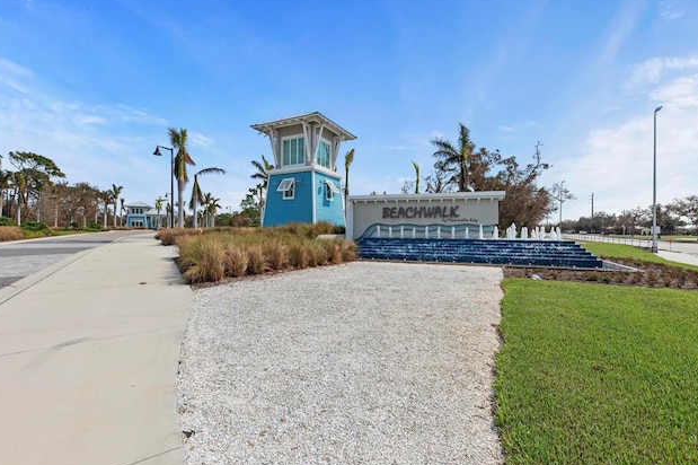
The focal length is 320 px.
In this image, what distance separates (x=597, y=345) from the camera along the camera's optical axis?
3956 millimetres

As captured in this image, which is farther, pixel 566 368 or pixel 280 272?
pixel 280 272

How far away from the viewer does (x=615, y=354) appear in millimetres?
3693

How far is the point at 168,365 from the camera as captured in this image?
3521mm

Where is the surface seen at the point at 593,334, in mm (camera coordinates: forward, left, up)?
(4343, -3249, -1359)

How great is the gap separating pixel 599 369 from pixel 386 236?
16442 mm

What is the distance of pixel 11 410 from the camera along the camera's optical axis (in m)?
2.64

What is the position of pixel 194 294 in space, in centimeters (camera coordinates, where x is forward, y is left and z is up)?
(681, 328, -130)

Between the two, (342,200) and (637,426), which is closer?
(637,426)

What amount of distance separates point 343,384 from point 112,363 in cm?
254

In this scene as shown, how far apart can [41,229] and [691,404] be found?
144 feet

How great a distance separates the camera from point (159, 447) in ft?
7.49

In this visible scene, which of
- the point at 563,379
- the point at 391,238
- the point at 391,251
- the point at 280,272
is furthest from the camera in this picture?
the point at 391,238

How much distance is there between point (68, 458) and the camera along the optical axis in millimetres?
2133

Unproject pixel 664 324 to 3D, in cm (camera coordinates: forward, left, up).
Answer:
(481, -463, -135)

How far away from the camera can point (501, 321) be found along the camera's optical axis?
510 centimetres

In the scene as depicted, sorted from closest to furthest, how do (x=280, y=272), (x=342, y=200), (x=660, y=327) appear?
1. (x=660, y=327)
2. (x=280, y=272)
3. (x=342, y=200)

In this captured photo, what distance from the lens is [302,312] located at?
18.5 ft

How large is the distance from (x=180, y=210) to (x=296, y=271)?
2293 cm

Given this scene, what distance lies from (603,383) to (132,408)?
14.0 ft

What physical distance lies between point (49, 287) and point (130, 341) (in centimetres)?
474

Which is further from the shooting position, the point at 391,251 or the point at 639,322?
the point at 391,251

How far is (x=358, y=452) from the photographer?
2297 mm
